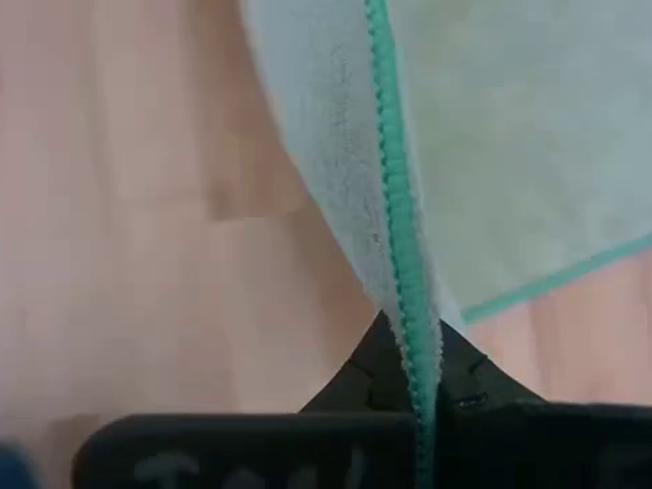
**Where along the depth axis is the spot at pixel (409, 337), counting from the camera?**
Approx. 8.4 centimeters

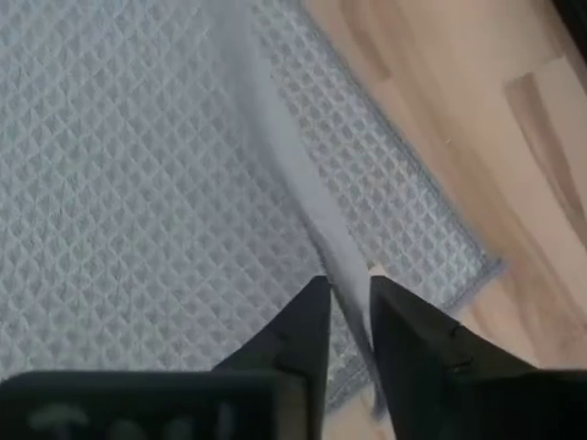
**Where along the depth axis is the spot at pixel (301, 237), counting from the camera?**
Approx. 16.9 centimeters

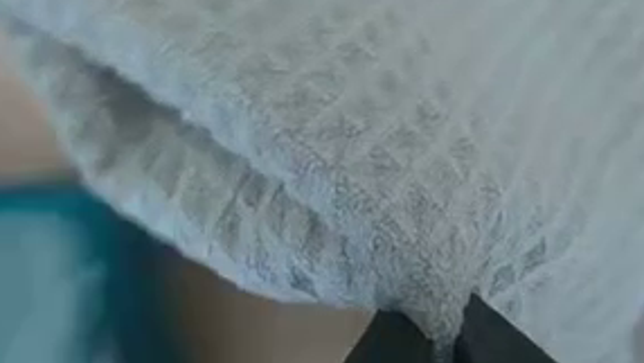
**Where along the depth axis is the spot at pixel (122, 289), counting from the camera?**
Approx. 23.4 centimeters

